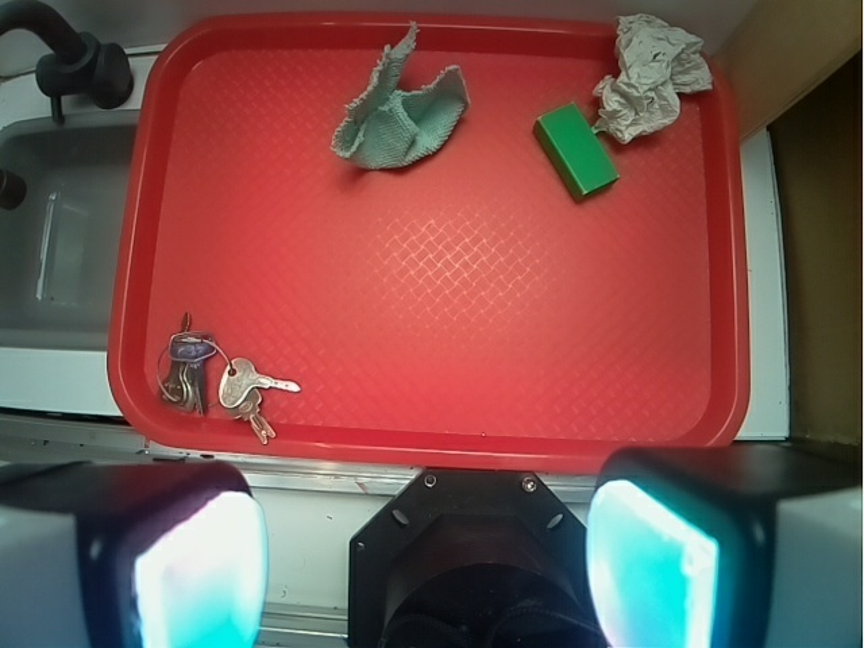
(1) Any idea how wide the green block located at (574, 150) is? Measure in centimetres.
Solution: 3.7 cm
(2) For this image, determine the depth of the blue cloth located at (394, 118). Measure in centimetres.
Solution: 29.1 cm
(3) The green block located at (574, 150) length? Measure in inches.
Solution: 2.5 in
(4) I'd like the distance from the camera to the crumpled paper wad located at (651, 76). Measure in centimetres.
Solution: 28.4 cm
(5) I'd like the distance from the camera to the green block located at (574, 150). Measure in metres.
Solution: 0.300 m
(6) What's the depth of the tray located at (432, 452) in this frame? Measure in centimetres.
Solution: 27.9 cm
